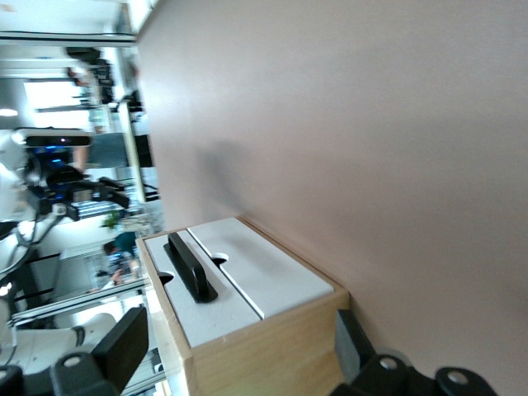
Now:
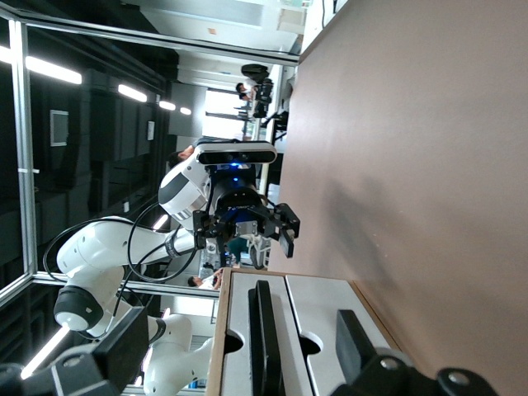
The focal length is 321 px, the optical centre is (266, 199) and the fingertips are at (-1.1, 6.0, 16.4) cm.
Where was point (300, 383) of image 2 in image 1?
[220, 278]
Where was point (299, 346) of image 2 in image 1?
[213, 263]
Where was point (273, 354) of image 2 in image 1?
[197, 265]
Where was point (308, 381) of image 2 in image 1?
[224, 277]
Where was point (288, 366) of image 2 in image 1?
[209, 274]
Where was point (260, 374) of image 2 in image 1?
[192, 282]
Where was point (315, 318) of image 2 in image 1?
[218, 244]
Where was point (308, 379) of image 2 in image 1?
[224, 276]
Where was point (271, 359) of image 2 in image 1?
[196, 268]
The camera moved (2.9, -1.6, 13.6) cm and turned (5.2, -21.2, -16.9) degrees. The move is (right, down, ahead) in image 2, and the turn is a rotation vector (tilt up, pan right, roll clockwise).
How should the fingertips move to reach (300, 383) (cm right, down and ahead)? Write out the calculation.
In image 1: (220, 278)
Lens distortion: small
With the camera's turn undone = (220, 278) rotated by (-5.2, 21.2, 16.9) degrees = (313, 310)
Disparity in y = 310 - 383 = -73 px
Pixels from centre = 310 - 199 = 111 px
Depth = (focal length · move down - pixels from centre · move ahead) / disparity = (321 · (-1.6) - 111 · 13.6) / (-73) = (-513.6 - 1509.6) / (-73) = -2023.2 / (-73) = 27.7 cm
Right of the camera ≈ 3.0 cm
Down from the camera ≈ 16.1 cm
Offset = (right, down, depth) - fingertips = (3.0, 16.1, 27.7) - (-1.1, 6.0, 16.4) = (4.1, 10.1, 11.3) cm
Between the fingers? no
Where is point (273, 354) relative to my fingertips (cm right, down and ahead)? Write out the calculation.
In image 1: (197, 265)
Lens distortion: small
With the camera's turn undone = (197, 265) rotated by (-5.2, 21.2, 16.9) degrees = (295, 289)
Disparity in y = 289 - 354 = -65 px
Pixels from centre = 289 - 199 = 90 px
Depth = (focal length · move down - pixels from centre · move ahead) / disparity = (321 · (-1.6) - 90 · 13.6) / (-65) = (-513.6 - 1224) / (-65) = -1737.6 / (-65) = 26.7 cm
Right of the camera ≈ 0.6 cm
Down from the camera ≈ 13.0 cm
Offset = (right, down, depth) - fingertips = (0.6, 13.0, 26.7) - (-1.1, 6.0, 16.4) = (1.7, 7.0, 10.3) cm
Between the fingers? no
